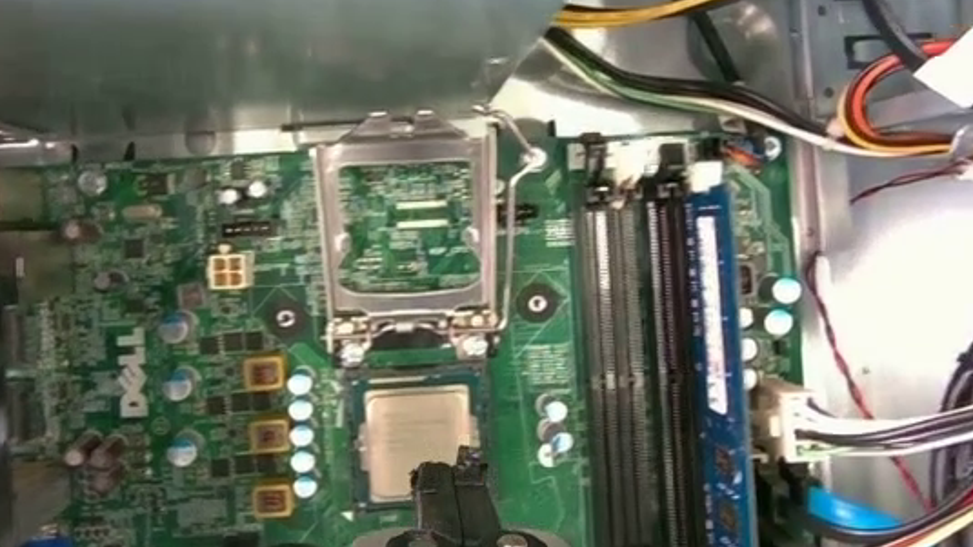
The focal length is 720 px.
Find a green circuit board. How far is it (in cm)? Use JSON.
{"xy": [175, 348], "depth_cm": 21.5}
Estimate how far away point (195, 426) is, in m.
0.21
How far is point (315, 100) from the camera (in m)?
0.18
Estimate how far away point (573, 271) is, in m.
0.22
